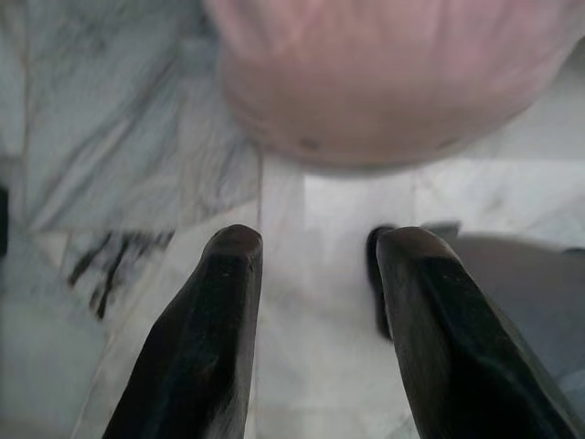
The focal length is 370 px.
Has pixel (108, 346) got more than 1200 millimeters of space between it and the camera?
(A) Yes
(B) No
(B) No

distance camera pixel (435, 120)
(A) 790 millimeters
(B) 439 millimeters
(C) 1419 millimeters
(B) 439 millimeters

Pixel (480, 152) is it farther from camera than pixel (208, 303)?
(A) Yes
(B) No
(A) Yes

